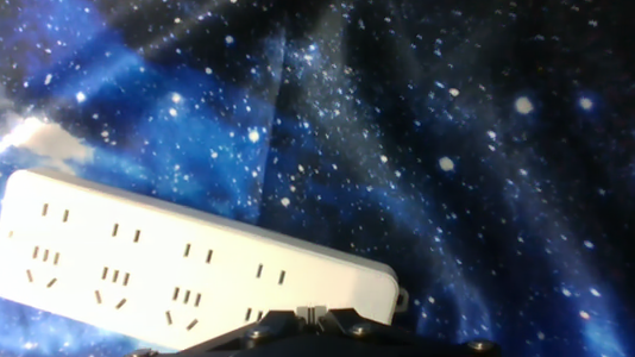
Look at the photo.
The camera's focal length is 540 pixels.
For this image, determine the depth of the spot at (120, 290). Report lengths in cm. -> Estimated at 30.4 centimeters.
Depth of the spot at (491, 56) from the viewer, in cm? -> The depth is 30.1 centimeters.
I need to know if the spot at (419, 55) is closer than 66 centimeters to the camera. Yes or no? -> yes
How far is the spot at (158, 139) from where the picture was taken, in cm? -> The spot at (158, 139) sits about 32.3 centimeters away.
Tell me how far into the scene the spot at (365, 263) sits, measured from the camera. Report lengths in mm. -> The camera is 298 millimeters from the spot at (365, 263).
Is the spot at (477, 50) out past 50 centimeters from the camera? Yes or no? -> no
